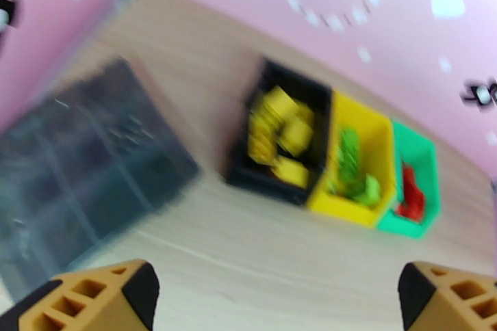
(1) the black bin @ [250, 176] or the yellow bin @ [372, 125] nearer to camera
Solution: the black bin
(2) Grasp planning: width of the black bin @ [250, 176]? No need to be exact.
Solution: about 0.12 m
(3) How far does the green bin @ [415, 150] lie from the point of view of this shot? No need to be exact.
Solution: about 0.51 m
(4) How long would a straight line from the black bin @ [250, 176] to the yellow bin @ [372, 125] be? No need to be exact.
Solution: about 0.24 m
